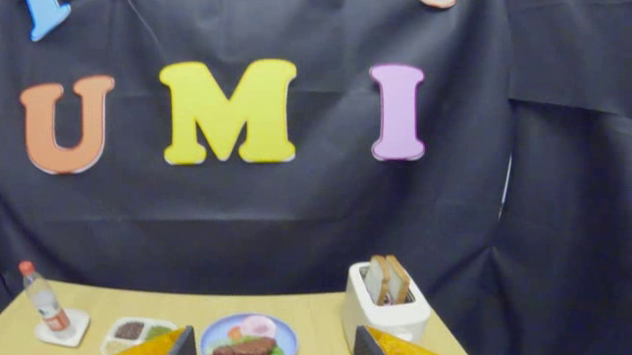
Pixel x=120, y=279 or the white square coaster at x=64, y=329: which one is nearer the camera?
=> The white square coaster at x=64, y=329.
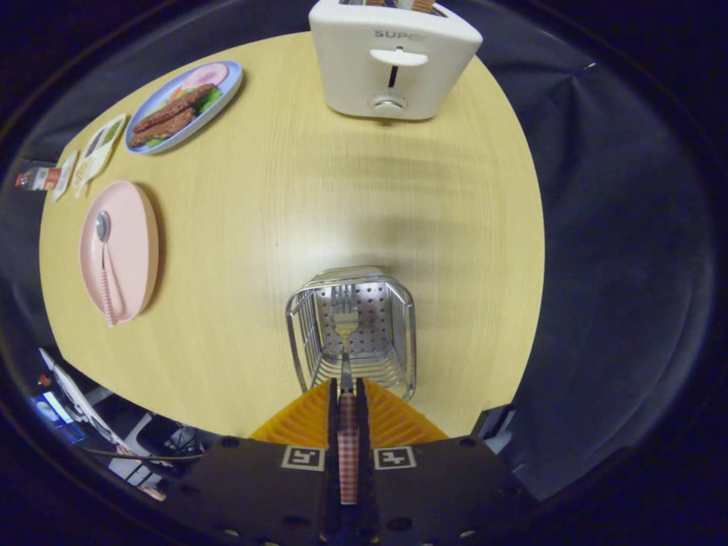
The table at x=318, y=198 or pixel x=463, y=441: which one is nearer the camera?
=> Pixel x=463, y=441.
